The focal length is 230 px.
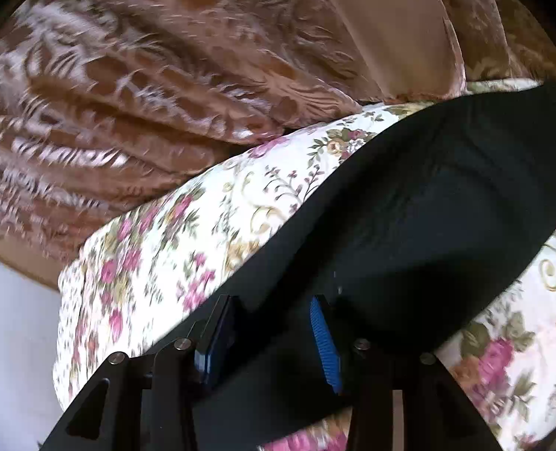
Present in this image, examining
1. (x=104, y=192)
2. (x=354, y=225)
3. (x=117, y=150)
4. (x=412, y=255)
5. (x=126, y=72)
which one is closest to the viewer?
(x=412, y=255)

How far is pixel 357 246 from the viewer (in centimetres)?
14.6

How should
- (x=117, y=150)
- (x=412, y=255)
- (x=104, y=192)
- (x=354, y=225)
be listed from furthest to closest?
(x=104, y=192) > (x=117, y=150) > (x=354, y=225) > (x=412, y=255)

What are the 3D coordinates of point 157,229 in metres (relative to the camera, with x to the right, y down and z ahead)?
(-0.190, 0.004, 0.325)

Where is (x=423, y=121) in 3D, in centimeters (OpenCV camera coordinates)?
(13.1, -9.6, 16.0)

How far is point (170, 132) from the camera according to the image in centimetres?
28.1

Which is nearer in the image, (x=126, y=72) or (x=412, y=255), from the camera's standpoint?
(x=412, y=255)

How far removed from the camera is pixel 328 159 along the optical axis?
0.218 meters

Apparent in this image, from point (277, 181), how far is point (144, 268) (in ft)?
0.765

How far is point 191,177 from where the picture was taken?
0.365m

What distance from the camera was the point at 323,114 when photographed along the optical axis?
0.261 meters

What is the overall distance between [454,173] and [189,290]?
0.271 metres

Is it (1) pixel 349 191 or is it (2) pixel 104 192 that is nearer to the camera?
(1) pixel 349 191

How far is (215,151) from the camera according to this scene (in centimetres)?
33.4

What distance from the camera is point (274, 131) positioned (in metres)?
0.305

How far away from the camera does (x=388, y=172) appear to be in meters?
0.158

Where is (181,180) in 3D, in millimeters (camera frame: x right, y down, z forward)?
(-168, -81, 371)

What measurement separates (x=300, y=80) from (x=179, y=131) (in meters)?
0.184

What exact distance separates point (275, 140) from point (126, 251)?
328mm

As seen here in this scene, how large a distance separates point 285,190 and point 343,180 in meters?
0.075

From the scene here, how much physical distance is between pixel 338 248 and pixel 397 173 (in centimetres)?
7.5

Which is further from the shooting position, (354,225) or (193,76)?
(193,76)

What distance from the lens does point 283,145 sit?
0.261 m
